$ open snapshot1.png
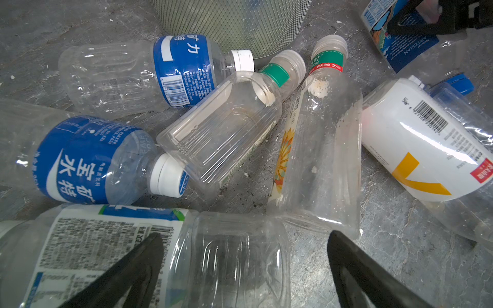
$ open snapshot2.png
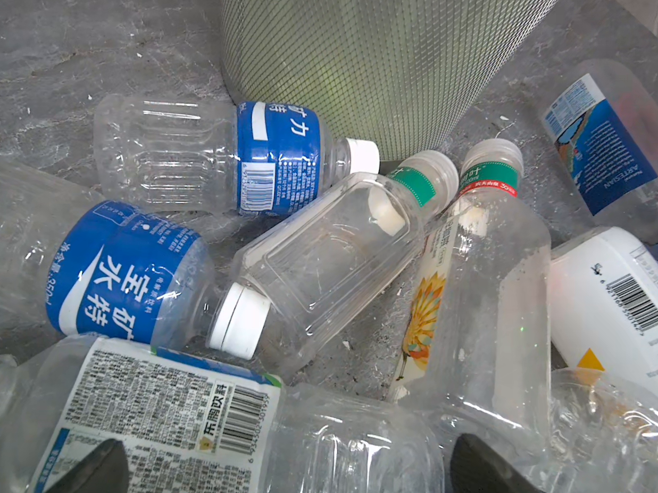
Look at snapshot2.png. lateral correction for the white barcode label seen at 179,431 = left
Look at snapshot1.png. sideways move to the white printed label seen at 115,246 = left by 7.2 centimeters
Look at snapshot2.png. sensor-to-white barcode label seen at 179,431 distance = 12.2 centimeters
